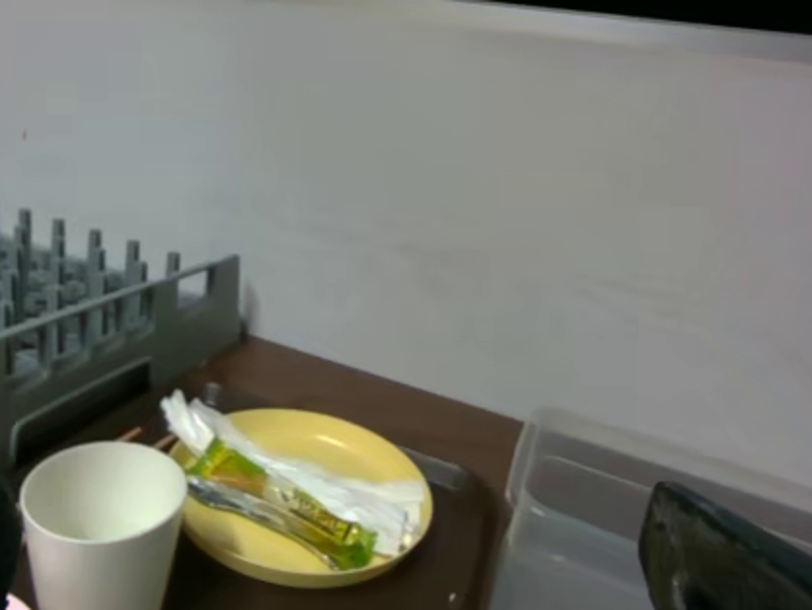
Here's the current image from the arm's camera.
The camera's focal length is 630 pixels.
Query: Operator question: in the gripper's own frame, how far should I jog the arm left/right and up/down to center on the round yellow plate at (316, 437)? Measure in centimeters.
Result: left 0.7 centimetres, then down 24.2 centimetres
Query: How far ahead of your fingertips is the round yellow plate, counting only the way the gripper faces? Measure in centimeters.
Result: 35.3 centimetres
